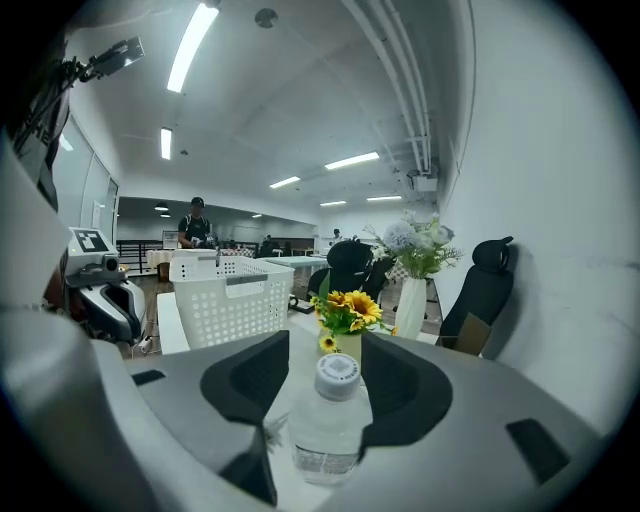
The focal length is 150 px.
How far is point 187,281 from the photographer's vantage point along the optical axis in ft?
0.603

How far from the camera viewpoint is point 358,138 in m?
2.992

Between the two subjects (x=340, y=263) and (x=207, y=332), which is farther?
(x=340, y=263)

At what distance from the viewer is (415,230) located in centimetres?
27.9

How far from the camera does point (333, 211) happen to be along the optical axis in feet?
20.828

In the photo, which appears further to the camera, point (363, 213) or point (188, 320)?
point (363, 213)

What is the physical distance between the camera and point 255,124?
258.7 centimetres

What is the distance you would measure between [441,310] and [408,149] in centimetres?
365.6

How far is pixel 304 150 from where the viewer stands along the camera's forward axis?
12.060 ft

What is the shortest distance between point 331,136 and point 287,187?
3.251 m

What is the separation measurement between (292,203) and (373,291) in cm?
552.5

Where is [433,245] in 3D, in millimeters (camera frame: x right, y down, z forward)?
(230, -27, 269)

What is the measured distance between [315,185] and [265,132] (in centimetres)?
304.6

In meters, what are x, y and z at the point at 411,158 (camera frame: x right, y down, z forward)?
(2.304, -2.575, 3.129)

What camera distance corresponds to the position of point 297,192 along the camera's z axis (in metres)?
5.912

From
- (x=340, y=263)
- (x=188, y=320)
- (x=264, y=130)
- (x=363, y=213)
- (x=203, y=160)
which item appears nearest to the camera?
(x=188, y=320)

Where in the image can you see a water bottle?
(329,426)

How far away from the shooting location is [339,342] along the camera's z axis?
332 millimetres
